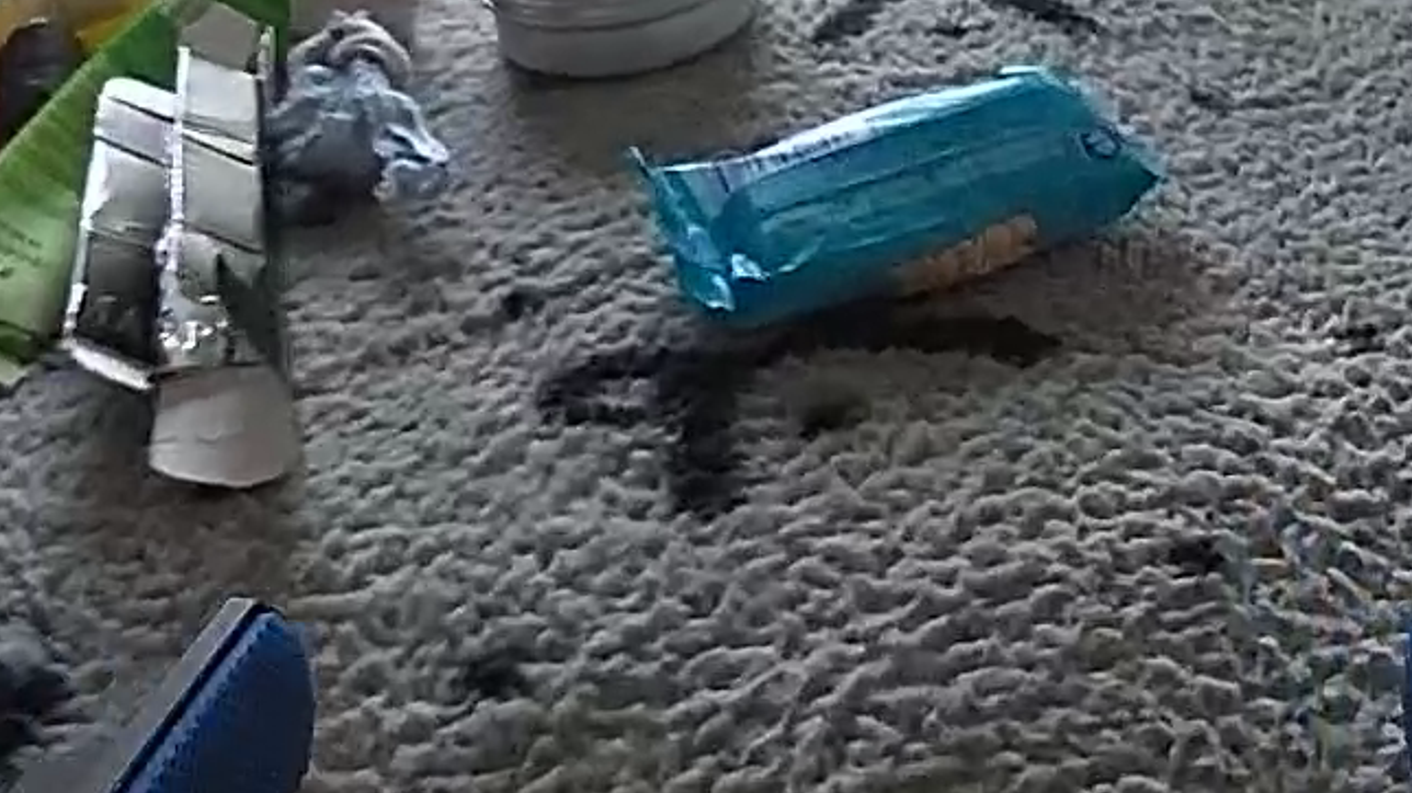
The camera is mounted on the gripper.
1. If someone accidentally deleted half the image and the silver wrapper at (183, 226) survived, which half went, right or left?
Right
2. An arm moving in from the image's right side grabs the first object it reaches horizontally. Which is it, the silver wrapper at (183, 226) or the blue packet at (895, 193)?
The blue packet
